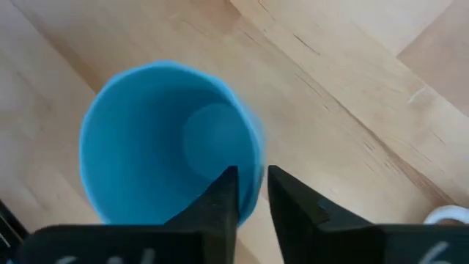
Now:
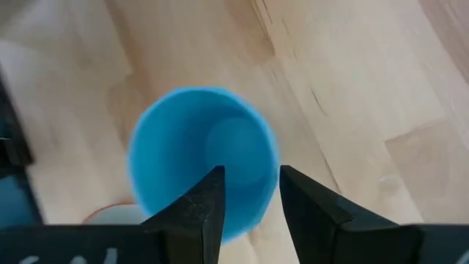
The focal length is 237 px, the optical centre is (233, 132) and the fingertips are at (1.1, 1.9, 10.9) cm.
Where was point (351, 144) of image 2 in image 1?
[360, 74]
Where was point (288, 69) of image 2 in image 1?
[260, 23]
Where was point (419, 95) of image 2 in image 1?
out of view
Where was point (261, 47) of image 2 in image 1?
[225, 14]
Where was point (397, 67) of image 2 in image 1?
out of view
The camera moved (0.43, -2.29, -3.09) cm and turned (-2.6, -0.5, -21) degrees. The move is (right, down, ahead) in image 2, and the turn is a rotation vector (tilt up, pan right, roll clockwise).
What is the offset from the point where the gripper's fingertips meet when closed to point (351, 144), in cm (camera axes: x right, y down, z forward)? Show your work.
Match in image 1: (360, 74)
Lens distortion: small
With the camera's turn undone = (360, 74) rotated by (2.6, 0.5, 21) degrees = (378, 113)
Disparity in y = 113 - 144 = -31 px
Pixels from centre = 113 - 132 = -19 px
Depth = (focal length * move down - pixels from centre * move ahead) / disparity = (237 * (-2.29) - (-19) * (-3.09)) / (-31) = (-542.73 - 58.71) / (-31) = -601.44 / (-31) = 19.4 cm
Right of the camera = (x - centre x) * depth / focal length = (351 - 233) * 19.4 / 237 = 9.7 cm
Down from the camera = (y - centre y) * depth / focal length = (144 - 132) * 19.4 / 237 = 1.0 cm
From the fingertips = (right, down, depth) - fingertips = (9.7, 1.0, 19.4) - (1.1, 1.9, 10.9) = (8.6, -0.9, 8.5) cm
Between the fingers? no
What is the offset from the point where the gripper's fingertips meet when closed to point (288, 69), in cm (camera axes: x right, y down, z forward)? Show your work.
Match in image 1: (260, 23)
Lens distortion: small
With the camera's turn undone = (260, 23) rotated by (2.6, 0.5, 21) degrees = (303, 28)
Disparity in y = 28 - 69 = -41 px
Pixels from centre = 28 - 132 = -104 px
Depth = (focal length * move down - pixels from centre * move ahead) / disparity = (237 * (-2.29) - (-104) * (-3.09)) / (-41) = (-542.73 - 321.36) / (-41) = -864.09 / (-41) = 21.1 cm
Right of the camera = (x - centre x) * depth / focal length = (288 - 233) * 21.1 / 237 = 4.9 cm
Down from the camera = (y - centre y) * depth / focal length = (69 - 132) * 21.1 / 237 = -5.6 cm
From the fingertips = (right, down, depth) - fingertips = (4.9, -5.6, 21.1) - (1.1, 1.9, 10.9) = (3.8, -7.5, 10.2) cm
Between the fingers? no
